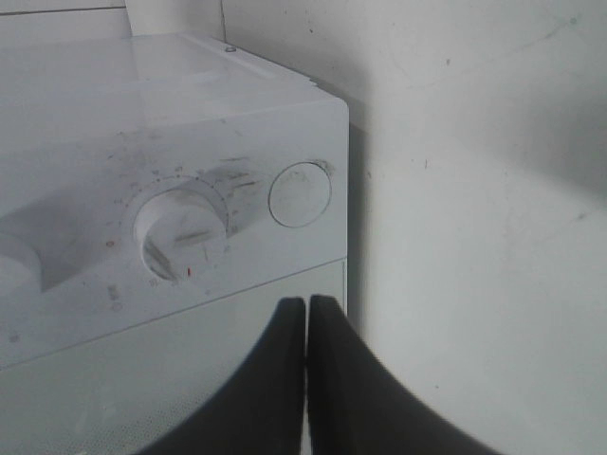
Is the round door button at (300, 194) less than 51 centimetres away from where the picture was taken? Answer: Yes
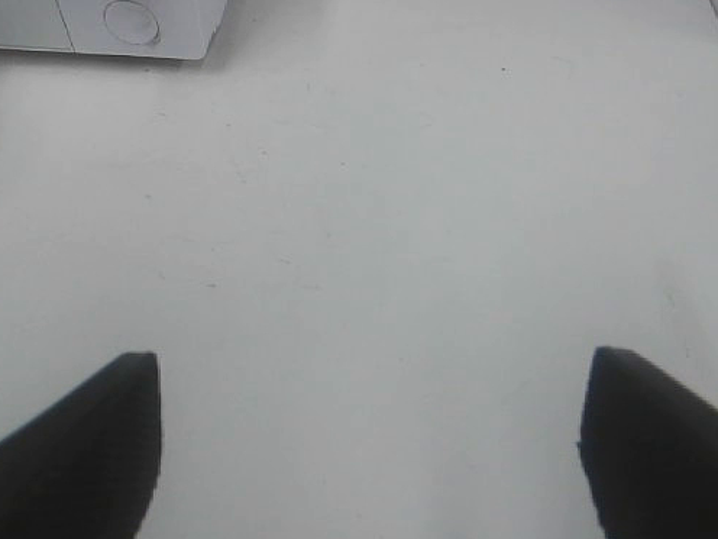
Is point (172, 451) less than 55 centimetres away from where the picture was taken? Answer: Yes
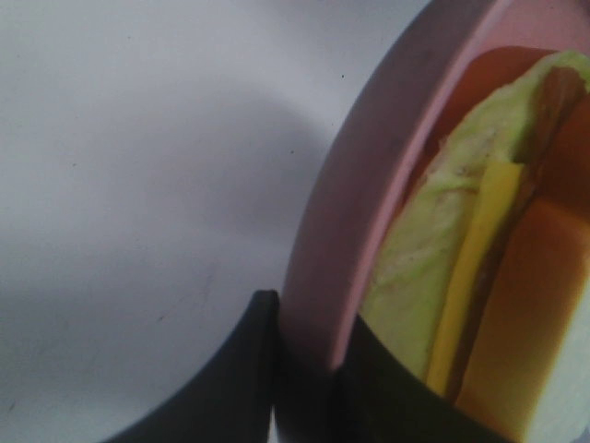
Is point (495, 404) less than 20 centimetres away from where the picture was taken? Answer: Yes
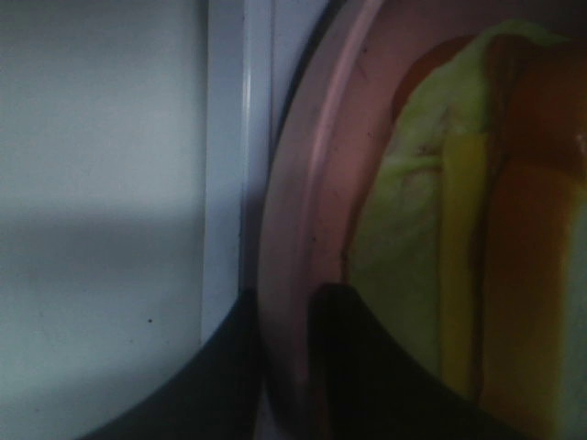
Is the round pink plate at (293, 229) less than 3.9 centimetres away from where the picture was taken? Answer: No
